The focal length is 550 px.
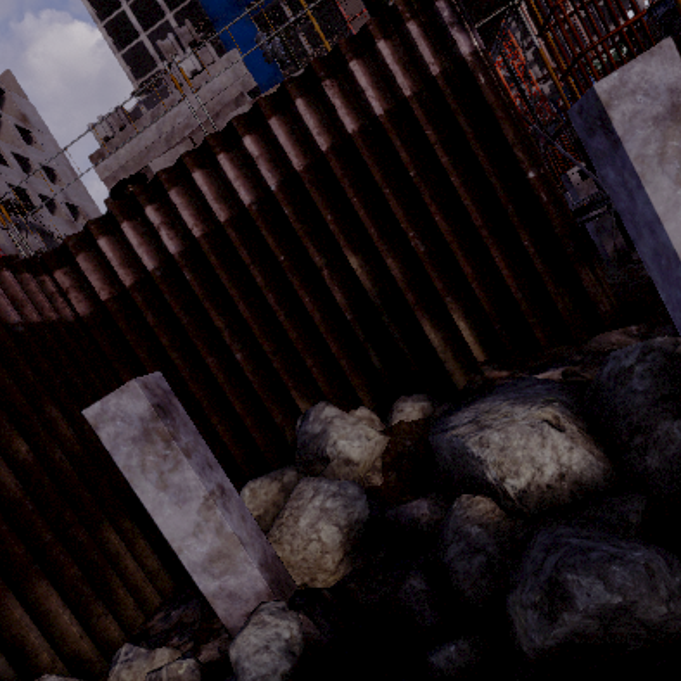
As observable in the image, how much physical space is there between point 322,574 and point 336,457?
1.82m

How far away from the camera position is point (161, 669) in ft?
15.4

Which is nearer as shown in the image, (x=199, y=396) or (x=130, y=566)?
(x=130, y=566)

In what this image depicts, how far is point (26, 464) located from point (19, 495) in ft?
1.79

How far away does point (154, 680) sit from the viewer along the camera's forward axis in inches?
185

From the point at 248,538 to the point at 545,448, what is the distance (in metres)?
3.02

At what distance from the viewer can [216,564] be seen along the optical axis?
497 cm

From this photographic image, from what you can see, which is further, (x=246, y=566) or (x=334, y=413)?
(x=334, y=413)

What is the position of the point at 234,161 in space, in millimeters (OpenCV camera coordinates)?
(-1756, -2841, 9512)

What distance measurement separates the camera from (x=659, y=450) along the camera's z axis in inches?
206

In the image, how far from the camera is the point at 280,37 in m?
31.5

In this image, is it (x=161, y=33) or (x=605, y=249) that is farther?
(x=161, y=33)

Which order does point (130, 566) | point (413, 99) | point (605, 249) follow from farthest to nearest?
point (605, 249), point (413, 99), point (130, 566)

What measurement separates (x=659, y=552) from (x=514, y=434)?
182cm

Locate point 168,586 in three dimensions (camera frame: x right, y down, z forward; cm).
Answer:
(-253, 364, 763)

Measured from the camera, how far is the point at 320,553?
557 centimetres

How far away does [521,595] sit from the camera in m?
4.06

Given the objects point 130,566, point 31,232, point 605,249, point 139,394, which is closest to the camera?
point 139,394

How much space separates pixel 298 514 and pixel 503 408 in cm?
266

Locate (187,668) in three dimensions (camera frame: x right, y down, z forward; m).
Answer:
(-1.37, 2.94, 4.56)

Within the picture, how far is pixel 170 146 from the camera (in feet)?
41.5

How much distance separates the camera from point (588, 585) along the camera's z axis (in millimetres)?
3439

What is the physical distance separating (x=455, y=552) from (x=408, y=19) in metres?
7.88
